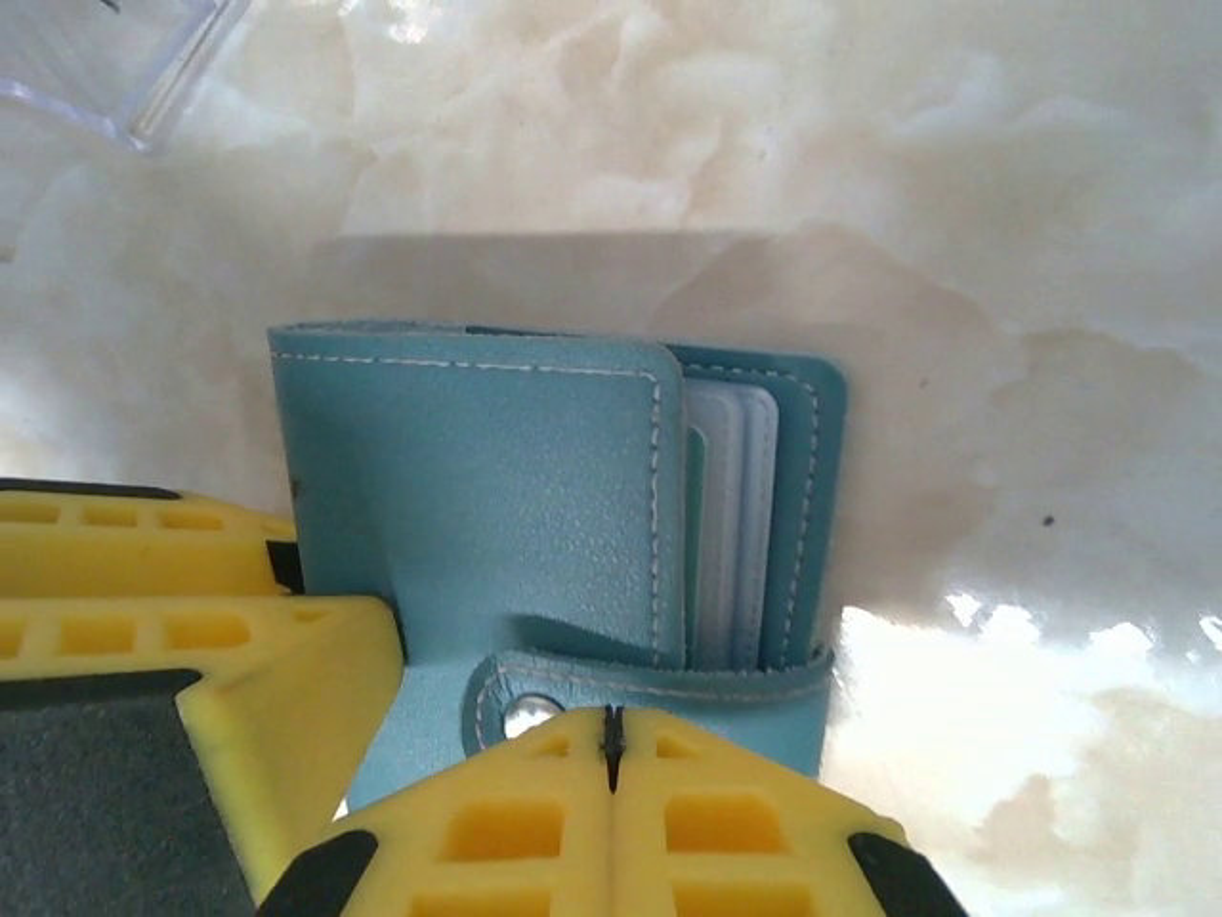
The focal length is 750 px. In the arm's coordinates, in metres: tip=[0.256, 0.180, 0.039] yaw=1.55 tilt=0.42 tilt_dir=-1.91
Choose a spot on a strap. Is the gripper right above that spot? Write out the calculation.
Strap: at (659, 692)
Where the gripper would land: (691, 627)
Error right in the image ≈ 0.004 m
Error up in the image ≈ 0.005 m (measured in the arm's xy plane; from this camera angle, the point appears below the landing spot)
Image right, in the arm's axes = (cos(yaw), sin(yaw)) = (cos(1.55), sin(1.55)) = (0.021, 1.000)
Image up, in the arm's axes = (-sin(yaw), cos(yaw)) = (-1.000, 0.021)
Move = error right × image right + error up × image up = 0.004 × (0.021, 1.000) + 0.005 × (-1.000, 0.021) = (-0.005, 0.004) m
Target = tip + move = (0.256, 0.180) + (-0.005, 0.004) = (0.251, 0.184) m
Distance to move = √((-0.005)² + 0.004²) = 0.006 m
Lined up (within 0.02 m)? 0.006 < 0.02, so yes
